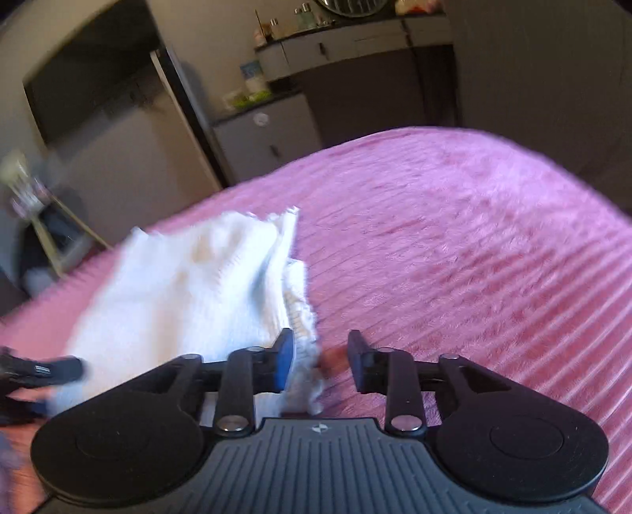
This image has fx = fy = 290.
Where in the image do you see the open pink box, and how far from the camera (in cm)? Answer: I don't see the open pink box anywhere in the frame.
